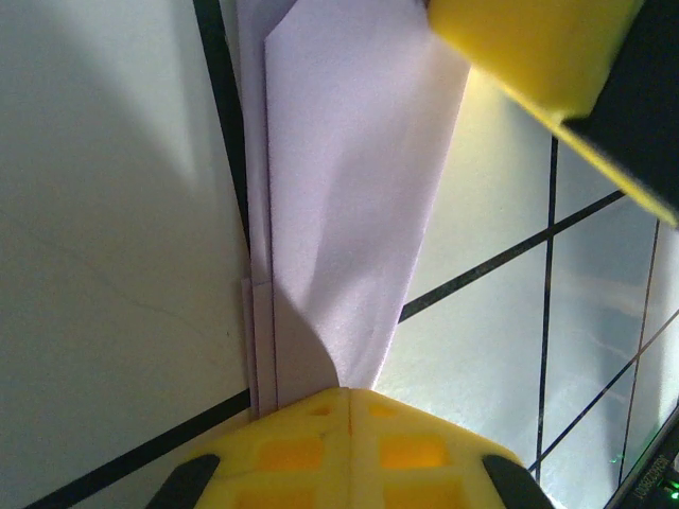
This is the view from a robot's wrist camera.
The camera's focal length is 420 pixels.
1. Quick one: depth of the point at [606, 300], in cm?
17.9
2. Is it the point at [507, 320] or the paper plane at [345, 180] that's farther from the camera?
point at [507, 320]
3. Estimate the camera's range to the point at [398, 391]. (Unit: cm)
10.7
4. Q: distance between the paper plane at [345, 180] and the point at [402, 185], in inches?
0.6
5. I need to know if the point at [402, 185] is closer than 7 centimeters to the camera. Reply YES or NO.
NO
